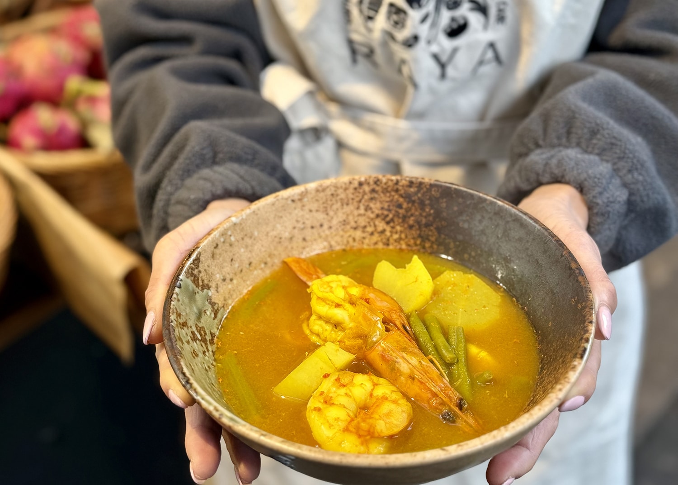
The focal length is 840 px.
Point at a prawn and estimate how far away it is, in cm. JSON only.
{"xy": [378, 339], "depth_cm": 43.9}
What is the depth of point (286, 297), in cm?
48.6
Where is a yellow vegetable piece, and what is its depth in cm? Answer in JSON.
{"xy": [314, 372], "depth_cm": 42.8}
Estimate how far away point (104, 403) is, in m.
0.838
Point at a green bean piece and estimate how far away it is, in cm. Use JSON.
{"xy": [461, 361], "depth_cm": 43.5}
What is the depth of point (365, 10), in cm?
58.0
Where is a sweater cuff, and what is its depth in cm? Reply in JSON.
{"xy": [579, 178], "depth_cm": 51.3}
